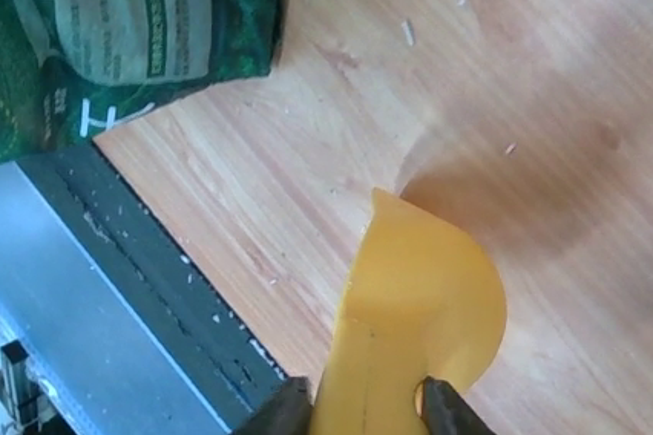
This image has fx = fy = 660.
1. Is the orange-yellow scoop positioned less than 7 cm from the arm's fingertips?
1. Yes
2. No
1
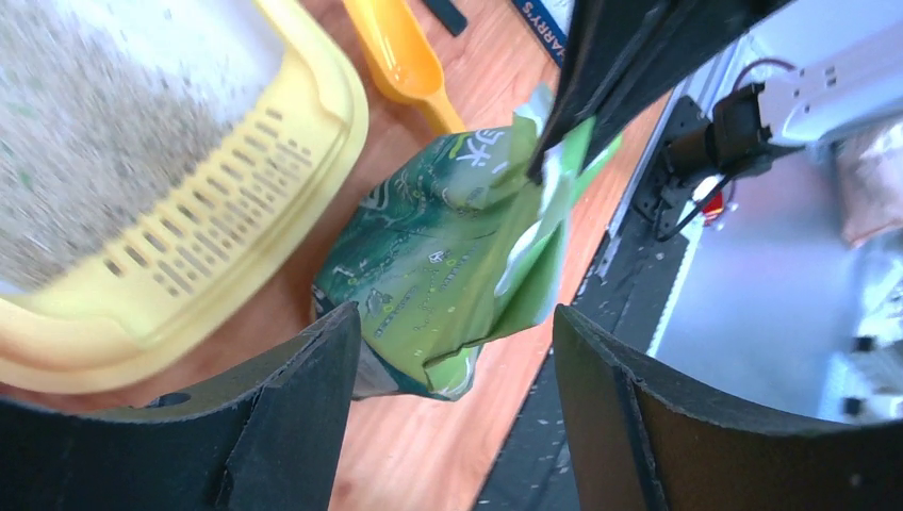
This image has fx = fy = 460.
2. Is the litter box lip near (77, 353) positioned less than 9 cm from the arm's fingertips?
1. Yes
2. No
2
